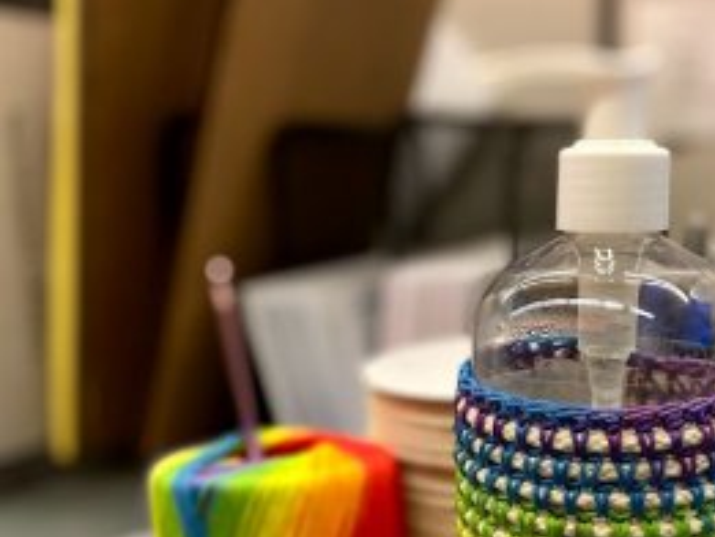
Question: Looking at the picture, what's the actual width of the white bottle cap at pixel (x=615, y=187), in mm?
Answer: 30 millimeters.

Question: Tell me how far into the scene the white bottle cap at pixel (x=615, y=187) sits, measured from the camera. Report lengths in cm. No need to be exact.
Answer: 40 centimeters.

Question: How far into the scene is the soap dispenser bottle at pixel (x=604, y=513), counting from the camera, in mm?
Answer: 394 millimeters.

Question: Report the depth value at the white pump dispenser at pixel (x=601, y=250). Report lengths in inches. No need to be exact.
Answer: 17 inches.

